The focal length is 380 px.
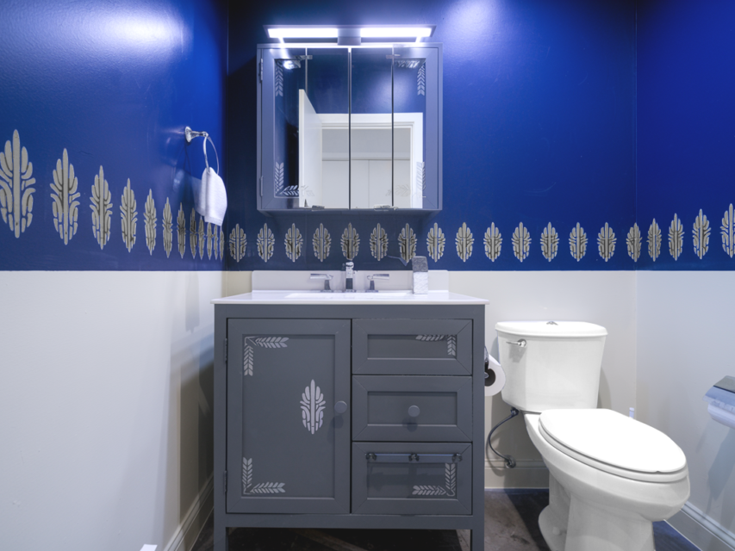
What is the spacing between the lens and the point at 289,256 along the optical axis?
1820mm

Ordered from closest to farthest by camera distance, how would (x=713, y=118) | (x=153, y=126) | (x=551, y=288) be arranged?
1. (x=153, y=126)
2. (x=713, y=118)
3. (x=551, y=288)

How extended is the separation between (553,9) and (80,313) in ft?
7.53

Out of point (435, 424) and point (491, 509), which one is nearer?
point (435, 424)

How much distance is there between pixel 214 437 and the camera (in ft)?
3.93

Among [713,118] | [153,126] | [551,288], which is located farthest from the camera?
[551,288]

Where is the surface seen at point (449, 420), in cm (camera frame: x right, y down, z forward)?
(26, 47, 125)

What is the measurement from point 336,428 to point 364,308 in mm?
401

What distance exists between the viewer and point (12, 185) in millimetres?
610

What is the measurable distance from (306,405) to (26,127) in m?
0.99

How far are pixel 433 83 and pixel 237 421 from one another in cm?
157

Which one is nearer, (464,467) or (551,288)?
(464,467)

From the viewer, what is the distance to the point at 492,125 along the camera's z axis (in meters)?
1.84

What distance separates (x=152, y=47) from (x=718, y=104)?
1.92 meters

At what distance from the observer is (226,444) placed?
1217 millimetres

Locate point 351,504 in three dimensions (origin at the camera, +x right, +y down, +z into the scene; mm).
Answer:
(-54, 751, 1238)

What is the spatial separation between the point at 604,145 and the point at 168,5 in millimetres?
1906

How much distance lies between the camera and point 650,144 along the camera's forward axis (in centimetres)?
177

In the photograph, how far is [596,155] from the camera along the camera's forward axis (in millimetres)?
1861

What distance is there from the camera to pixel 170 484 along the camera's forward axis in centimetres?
120

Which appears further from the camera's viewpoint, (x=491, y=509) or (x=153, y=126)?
(x=491, y=509)

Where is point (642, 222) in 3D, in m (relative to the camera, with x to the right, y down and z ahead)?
(1.29, -0.25, 1.84)

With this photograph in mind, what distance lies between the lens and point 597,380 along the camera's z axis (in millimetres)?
1588
